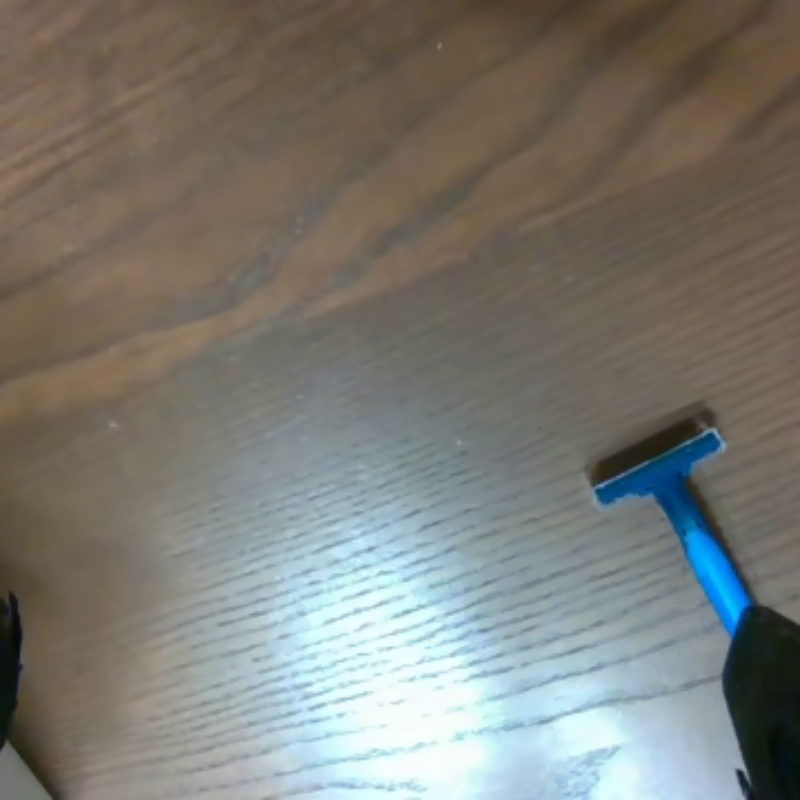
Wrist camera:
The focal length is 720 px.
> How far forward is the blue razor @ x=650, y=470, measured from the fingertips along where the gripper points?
126 mm
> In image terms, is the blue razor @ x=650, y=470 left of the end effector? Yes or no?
no
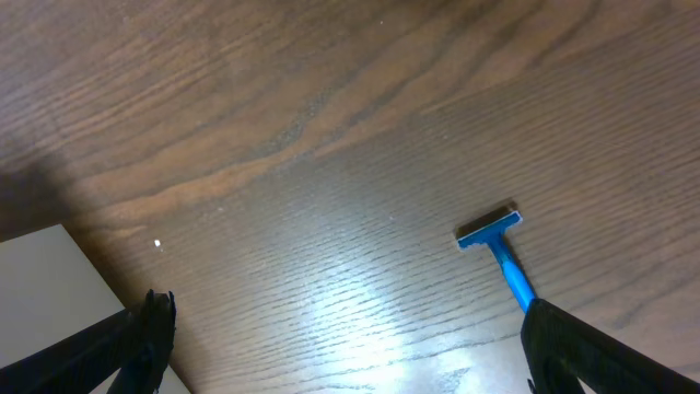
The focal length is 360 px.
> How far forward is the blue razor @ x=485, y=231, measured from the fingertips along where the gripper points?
126 mm
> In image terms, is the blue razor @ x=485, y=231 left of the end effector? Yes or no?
no
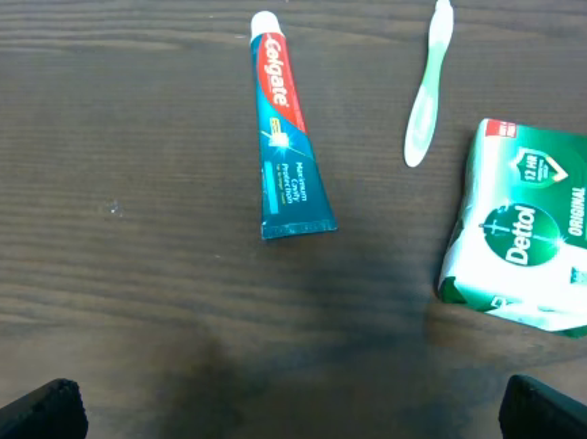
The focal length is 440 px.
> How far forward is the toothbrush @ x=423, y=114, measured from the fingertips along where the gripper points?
164 mm
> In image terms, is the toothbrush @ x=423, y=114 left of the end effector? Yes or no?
no
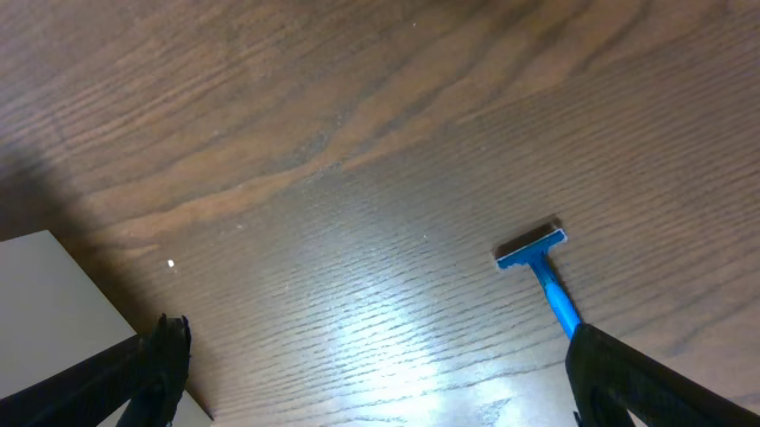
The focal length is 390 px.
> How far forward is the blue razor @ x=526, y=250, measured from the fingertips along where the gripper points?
126 mm
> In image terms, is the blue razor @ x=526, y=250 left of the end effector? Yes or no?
no
